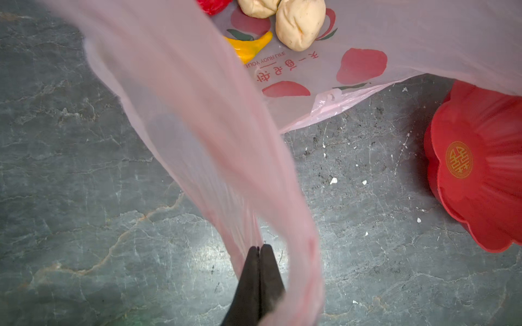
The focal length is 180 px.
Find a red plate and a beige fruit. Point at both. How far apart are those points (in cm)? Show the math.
Red plate: at (474, 132), depth ~ 32.7 cm
Beige fruit: at (300, 16), depth ~ 22.5 cm
Offset across the image ~ 35.6 cm
Depth offset = 32.7 - 22.5 = 10.2 cm
Total distance = sqrt(offset across the image**2 + depth offset**2) = sqrt(35.6**2 + 10.2**2) = 37.0 cm
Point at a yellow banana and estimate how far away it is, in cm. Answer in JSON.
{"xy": [247, 49], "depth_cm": 23.4}
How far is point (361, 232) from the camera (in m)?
0.275
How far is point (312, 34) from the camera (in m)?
0.233
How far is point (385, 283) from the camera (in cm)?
27.6
